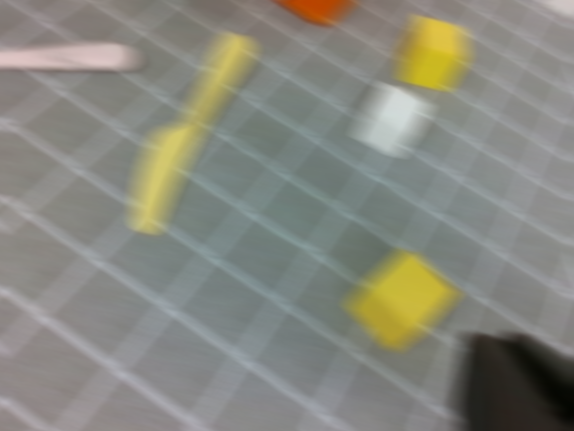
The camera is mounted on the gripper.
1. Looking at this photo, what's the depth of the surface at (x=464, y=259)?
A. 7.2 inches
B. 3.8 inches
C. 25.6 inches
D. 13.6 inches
D.
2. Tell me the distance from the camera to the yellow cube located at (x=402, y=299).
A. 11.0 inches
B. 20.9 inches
A.
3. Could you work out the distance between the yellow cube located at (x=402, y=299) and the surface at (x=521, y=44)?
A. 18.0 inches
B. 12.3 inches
B.
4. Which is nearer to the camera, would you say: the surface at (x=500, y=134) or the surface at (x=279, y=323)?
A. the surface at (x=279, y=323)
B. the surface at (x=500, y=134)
A.
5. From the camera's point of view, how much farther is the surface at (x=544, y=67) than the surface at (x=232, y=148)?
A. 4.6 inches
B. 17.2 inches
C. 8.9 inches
A.
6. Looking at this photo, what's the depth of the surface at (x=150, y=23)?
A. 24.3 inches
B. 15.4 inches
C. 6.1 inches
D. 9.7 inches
B.
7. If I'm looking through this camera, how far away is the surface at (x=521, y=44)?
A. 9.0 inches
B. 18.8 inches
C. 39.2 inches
B.
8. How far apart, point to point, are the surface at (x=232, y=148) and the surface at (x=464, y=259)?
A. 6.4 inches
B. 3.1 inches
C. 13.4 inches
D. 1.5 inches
A.
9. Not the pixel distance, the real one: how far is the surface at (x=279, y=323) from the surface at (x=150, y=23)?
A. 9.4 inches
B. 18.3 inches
A.
